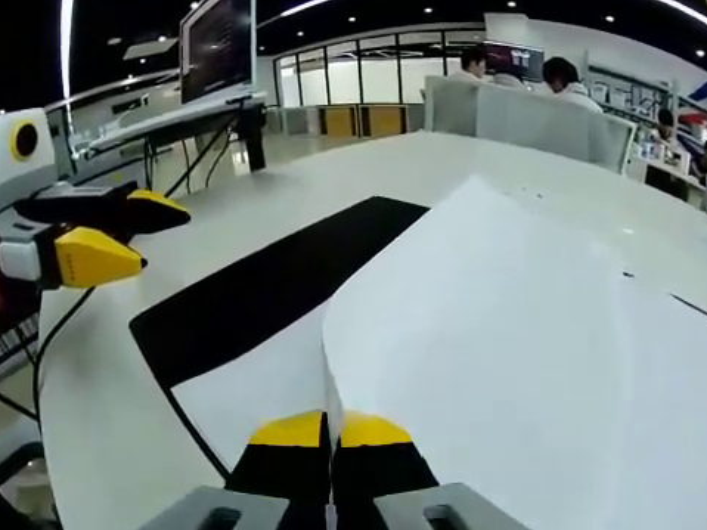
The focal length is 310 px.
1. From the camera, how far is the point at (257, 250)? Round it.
28 centimetres
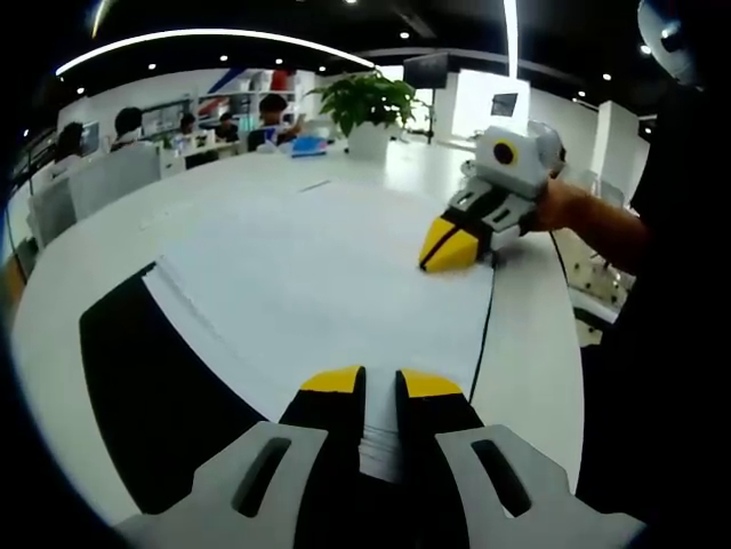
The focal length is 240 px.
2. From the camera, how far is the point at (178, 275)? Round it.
17 centimetres
